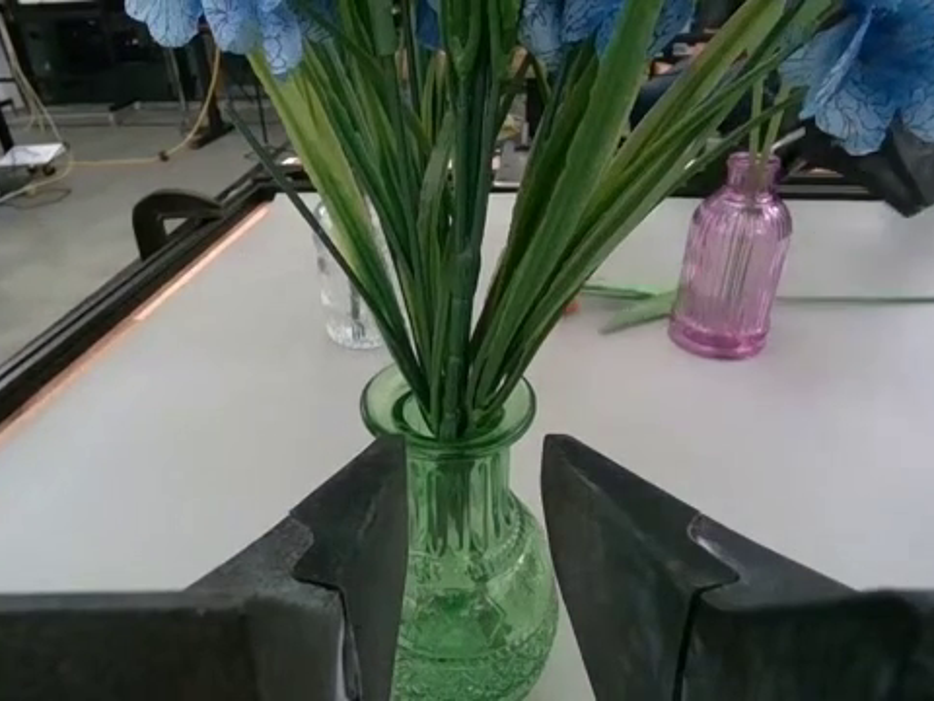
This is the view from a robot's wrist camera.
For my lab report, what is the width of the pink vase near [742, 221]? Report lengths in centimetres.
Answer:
That'd be about 5.9 cm.
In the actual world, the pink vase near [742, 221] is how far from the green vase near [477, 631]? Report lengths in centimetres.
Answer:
I get 31.9 cm.
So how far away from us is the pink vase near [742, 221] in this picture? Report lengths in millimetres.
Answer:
About 392 mm.
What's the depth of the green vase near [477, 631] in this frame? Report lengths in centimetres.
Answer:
Approximately 19.5 cm.
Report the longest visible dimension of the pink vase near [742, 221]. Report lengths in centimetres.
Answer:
My estimate is 12.0 cm.
